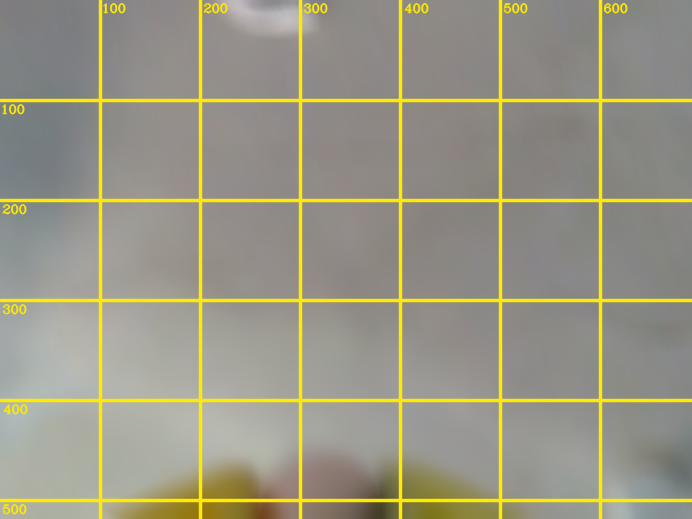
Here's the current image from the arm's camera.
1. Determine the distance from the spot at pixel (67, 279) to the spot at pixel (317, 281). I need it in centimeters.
roughly 13.9 centimetres
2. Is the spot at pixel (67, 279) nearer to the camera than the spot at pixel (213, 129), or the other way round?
the spot at pixel (213, 129)
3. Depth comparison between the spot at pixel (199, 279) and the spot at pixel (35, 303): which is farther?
the spot at pixel (35, 303)
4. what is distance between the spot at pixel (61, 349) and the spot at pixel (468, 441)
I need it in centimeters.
roughly 20.0 centimetres
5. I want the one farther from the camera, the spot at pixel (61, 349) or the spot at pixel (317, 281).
the spot at pixel (61, 349)
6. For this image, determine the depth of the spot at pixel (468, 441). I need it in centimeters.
roughly 22.9 centimetres
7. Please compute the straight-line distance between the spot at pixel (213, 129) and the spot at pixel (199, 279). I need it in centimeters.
roughly 5.5 centimetres
